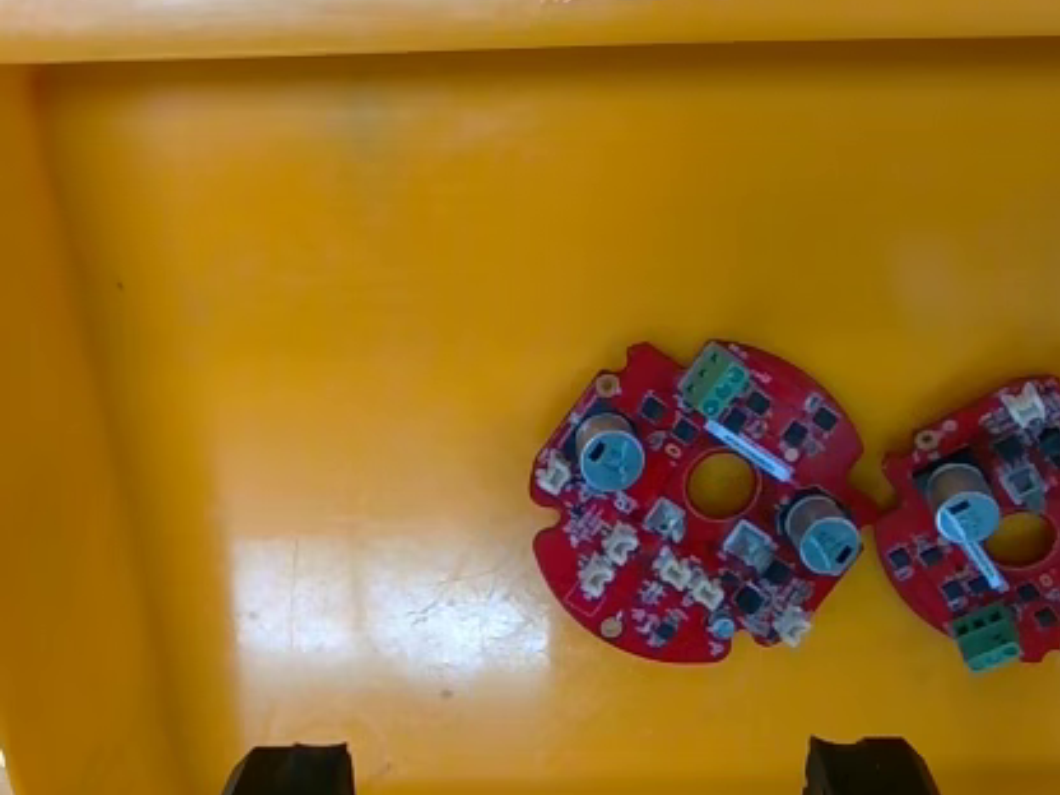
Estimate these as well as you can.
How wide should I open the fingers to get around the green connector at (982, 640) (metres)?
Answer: 0.016 metres
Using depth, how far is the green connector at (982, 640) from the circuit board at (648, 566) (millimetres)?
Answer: 101 millimetres
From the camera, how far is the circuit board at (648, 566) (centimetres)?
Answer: 27.0 centimetres
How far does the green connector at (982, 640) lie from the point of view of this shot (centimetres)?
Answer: 28.4 centimetres
